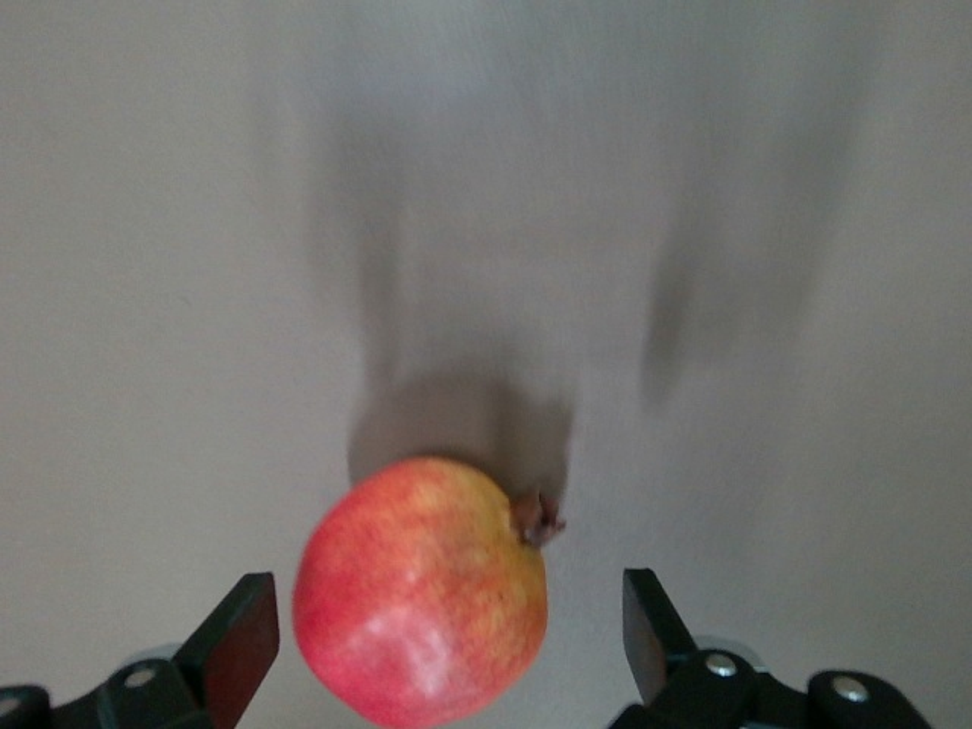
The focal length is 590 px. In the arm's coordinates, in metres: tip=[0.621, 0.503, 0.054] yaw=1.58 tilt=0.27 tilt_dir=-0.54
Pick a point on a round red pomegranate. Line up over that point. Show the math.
Round red pomegranate: at (421, 590)
Where the gripper would land: (450, 580)
Error right in the image ≈ -0.005 m
Error up in the image ≈ 0.007 m
Image right, in the arm's axes = (cos(yaw), sin(yaw)) = (cos(1.58), sin(1.58)) = (-0.009, 1.000)
Image up, in the arm's axes = (-sin(yaw), cos(yaw)) = (-1.000, -0.009)
Move = error right × image right + error up × image up = -0.005 × (-0.009, 1.000) + 0.007 × (-1.000, -0.009) = (-0.007, -0.005) m
Goal = tip + move = (0.621, 0.503) + (-0.007, -0.005) = (0.614, 0.498) m
Length of the move = √((-0.007)² + (-0.005)²) = 0.009 m
Lined up to begin with (within 0.02 m)? 0.009 < 0.02, so yes
